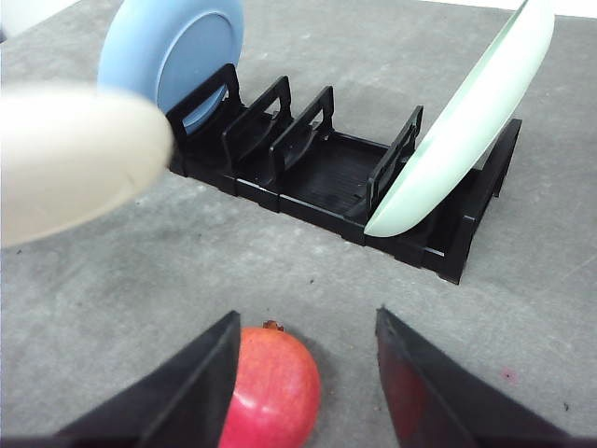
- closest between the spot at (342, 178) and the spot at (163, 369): the spot at (163, 369)
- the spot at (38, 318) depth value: 0.36 m
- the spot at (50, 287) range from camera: 0.39 m
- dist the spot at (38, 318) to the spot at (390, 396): 0.36 m
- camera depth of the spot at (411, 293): 0.34 m
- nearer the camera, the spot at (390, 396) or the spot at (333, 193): the spot at (390, 396)
